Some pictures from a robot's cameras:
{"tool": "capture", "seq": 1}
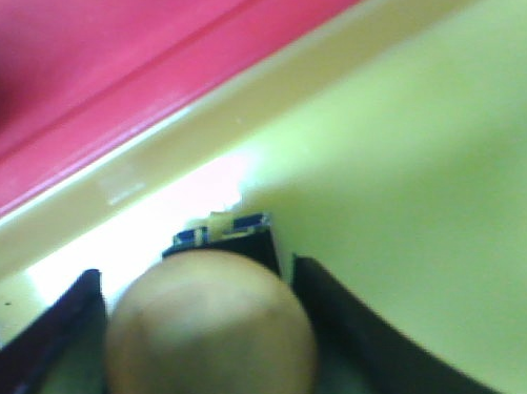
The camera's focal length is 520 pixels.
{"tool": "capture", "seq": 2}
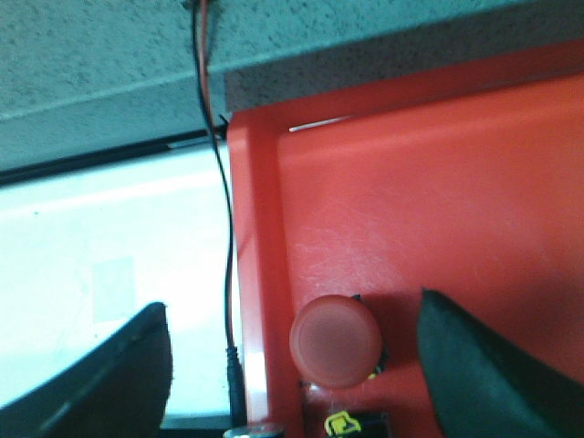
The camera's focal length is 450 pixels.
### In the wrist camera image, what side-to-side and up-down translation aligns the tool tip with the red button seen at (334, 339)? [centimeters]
right 1.5 and down 4.6

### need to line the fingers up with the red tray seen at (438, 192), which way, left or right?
right

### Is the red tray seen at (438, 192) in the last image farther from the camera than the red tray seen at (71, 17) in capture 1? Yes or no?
Yes

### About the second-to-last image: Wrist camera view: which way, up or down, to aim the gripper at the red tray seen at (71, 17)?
up

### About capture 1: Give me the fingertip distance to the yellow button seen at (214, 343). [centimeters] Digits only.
2.6

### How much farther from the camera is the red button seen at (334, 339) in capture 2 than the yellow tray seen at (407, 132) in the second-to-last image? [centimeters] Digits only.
2.9

